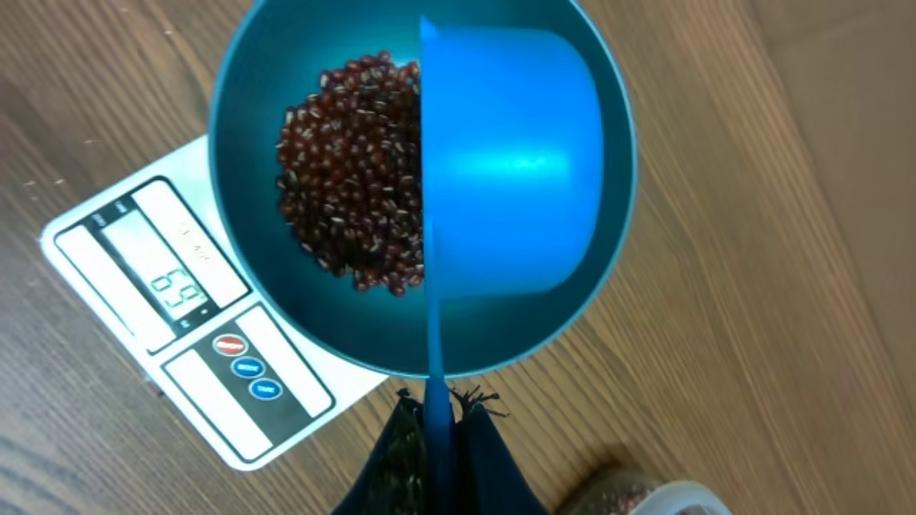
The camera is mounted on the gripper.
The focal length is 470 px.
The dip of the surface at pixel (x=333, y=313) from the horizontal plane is 74°.
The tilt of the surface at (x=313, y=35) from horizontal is 72°.
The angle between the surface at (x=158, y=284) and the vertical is 83°.
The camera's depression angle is 69°.
